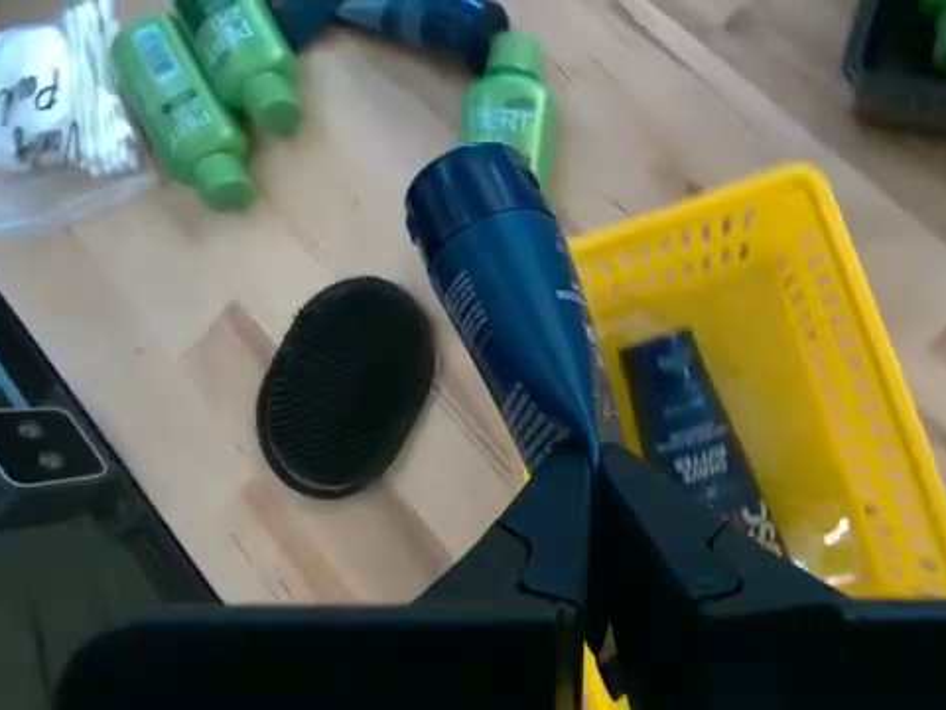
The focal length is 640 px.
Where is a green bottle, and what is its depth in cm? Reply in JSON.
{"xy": [241, 46], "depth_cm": 28.0}
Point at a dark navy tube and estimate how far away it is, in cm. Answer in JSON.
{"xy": [481, 225], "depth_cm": 11.5}
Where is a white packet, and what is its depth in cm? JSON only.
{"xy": [62, 160], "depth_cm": 30.3}
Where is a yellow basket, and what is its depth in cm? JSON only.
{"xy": [732, 267], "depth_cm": 23.8}
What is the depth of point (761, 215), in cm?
20.7
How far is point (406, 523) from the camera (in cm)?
26.6
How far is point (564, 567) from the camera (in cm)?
6.4
